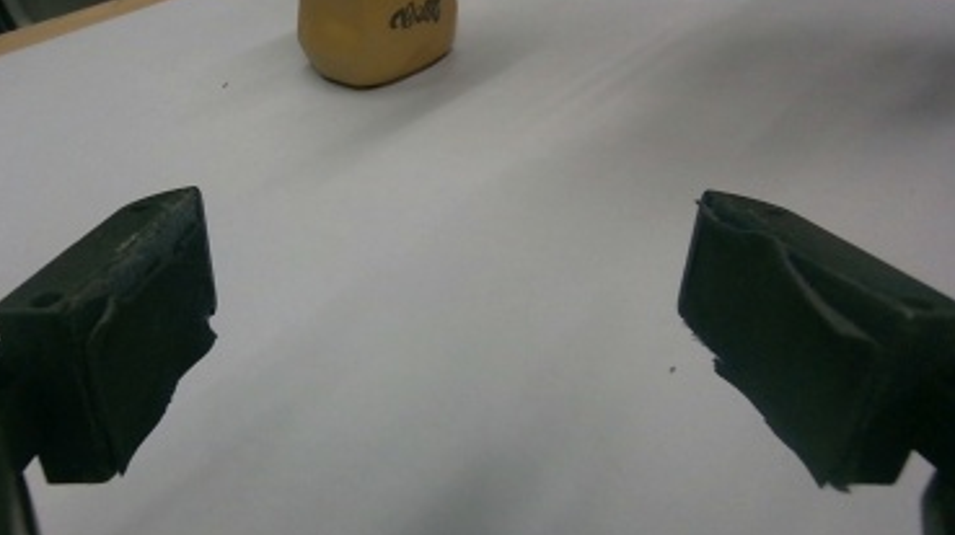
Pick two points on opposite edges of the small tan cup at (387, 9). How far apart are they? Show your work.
Actual size ≈ 7.8 cm
Edges: (301, 9), (456, 9)
Apparent size = 456 - 301 = 155 px
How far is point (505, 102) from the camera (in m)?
0.269
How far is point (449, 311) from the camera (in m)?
0.178
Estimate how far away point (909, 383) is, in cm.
6.3
